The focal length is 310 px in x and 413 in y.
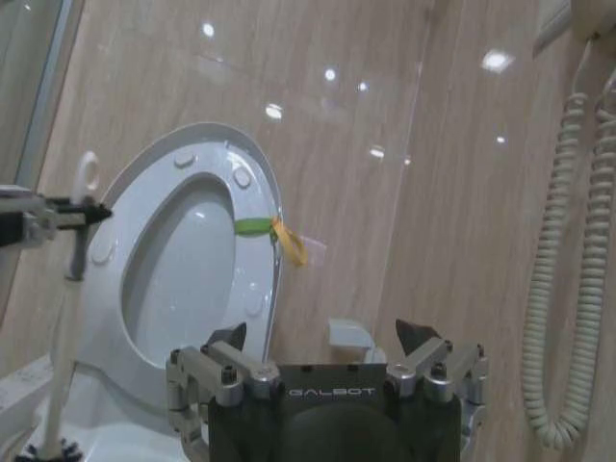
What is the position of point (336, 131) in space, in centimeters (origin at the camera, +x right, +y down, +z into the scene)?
(7.8, -24.6, 96.8)

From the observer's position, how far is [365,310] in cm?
89.6

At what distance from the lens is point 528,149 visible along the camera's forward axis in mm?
403

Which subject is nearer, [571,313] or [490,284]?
[571,313]

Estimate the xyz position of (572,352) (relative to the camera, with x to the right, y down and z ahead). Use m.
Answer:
(0.232, 0.077, 0.273)

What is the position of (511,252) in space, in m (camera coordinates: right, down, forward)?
(0.255, 0.015, 0.393)

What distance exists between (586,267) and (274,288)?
1.469 feet

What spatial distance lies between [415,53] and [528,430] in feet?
3.048

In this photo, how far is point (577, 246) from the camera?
0.974 ft

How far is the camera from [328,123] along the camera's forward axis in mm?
970

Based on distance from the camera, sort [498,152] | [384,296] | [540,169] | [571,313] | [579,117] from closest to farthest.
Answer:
[571,313]
[579,117]
[540,169]
[498,152]
[384,296]

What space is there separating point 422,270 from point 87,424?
2.130ft

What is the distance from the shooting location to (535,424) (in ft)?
0.983

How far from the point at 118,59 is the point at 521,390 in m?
1.156

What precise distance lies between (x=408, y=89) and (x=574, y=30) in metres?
0.637

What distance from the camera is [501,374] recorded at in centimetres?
36.3

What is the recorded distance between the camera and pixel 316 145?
96.2cm

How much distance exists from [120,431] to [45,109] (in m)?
0.805

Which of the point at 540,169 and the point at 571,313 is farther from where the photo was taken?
the point at 540,169

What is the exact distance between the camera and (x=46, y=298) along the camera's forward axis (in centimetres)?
83.6

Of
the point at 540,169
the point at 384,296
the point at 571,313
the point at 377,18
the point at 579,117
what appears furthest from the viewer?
the point at 377,18

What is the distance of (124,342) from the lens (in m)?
0.538
